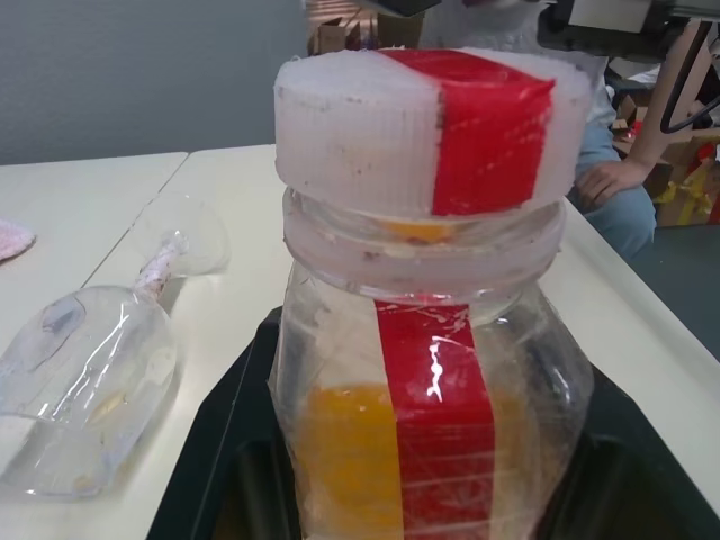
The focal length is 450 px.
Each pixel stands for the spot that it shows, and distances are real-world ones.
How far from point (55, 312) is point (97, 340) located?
3.5 centimetres

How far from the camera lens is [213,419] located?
62mm

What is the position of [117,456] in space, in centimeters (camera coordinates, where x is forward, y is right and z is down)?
(20.4, -11.3, 8.5)

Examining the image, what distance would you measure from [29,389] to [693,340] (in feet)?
1.147

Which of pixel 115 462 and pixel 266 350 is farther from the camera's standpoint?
pixel 115 462

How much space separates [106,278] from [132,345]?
0.139 meters

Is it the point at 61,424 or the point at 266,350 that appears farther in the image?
the point at 61,424

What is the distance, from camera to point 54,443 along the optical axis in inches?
8.30

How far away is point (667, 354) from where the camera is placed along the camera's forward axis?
242 mm

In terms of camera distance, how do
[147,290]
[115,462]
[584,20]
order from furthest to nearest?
[147,290]
[115,462]
[584,20]

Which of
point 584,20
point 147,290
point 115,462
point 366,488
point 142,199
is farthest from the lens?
point 142,199

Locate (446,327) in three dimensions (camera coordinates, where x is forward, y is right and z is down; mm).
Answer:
(62, 12, 8)

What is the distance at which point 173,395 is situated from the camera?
233mm

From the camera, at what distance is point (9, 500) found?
0.193 metres

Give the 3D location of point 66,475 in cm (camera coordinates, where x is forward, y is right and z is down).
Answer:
(19.9, -13.4, 9.2)

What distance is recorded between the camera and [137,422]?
0.215m

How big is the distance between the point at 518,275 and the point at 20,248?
1.516 feet

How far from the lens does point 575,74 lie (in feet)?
0.208

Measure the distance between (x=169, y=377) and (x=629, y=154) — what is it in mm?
1038

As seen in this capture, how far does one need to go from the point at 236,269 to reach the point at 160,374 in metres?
0.117

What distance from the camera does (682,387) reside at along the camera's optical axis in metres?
0.223

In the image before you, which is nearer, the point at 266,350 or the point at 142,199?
the point at 266,350

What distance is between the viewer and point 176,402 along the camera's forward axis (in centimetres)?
23.0
